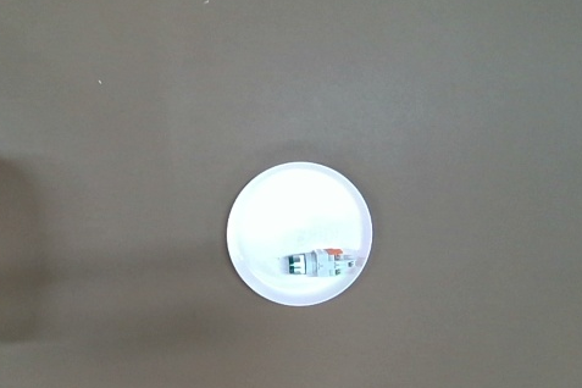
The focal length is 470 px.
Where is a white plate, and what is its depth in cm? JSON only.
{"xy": [297, 208], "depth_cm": 60.9}
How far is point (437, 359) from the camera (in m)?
0.633
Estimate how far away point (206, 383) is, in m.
0.650
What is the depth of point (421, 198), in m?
0.607
